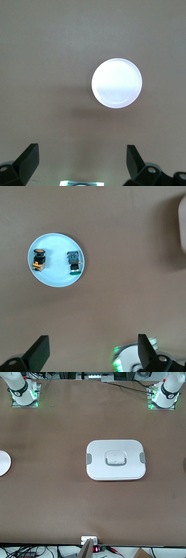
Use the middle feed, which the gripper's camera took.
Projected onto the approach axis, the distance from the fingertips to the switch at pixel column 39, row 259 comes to 32.2 centimetres.
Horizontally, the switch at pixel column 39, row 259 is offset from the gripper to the left.
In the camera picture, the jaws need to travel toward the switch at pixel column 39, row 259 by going up.
